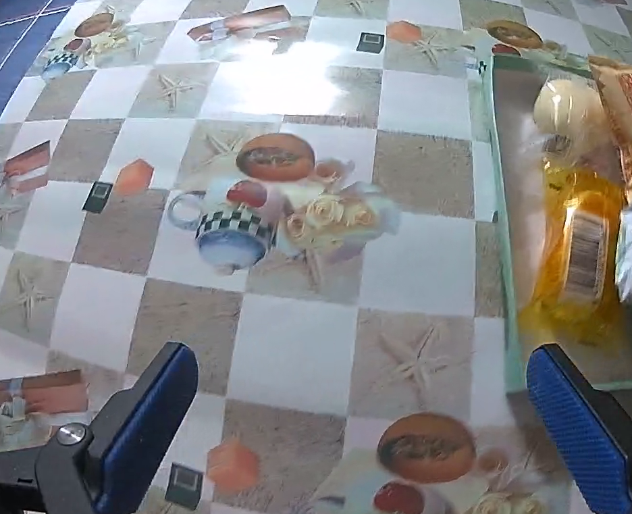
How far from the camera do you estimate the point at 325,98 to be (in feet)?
0.933

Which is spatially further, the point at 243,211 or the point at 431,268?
the point at 243,211

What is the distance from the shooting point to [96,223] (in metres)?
0.264

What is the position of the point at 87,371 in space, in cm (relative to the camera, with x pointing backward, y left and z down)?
(-22.7, 14.5, 7.3)

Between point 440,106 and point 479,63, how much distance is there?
6.4cm

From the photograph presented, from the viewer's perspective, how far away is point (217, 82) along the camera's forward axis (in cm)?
30.1

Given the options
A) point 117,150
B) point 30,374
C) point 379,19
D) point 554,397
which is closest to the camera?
point 554,397

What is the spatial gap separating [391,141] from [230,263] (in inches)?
5.19

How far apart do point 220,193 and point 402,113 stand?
13.6 centimetres

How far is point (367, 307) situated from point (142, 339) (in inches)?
5.33

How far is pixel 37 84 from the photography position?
0.331 metres

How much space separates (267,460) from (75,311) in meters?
0.155

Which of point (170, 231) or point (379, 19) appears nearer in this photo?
point (170, 231)

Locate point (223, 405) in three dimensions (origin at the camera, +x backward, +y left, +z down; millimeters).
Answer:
(-216, 52, 82)

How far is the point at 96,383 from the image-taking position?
0.224 meters

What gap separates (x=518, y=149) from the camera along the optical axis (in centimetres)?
25.4

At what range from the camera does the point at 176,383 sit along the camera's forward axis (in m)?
0.102

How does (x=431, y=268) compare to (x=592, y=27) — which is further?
(x=592, y=27)

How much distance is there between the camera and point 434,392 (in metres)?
0.209

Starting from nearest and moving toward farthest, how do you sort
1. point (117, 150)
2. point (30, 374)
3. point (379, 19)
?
1. point (30, 374)
2. point (117, 150)
3. point (379, 19)

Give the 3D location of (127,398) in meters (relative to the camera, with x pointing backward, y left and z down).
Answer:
(-0.086, 0.045, 0.033)

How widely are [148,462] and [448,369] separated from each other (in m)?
0.172

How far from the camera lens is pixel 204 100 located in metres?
0.294
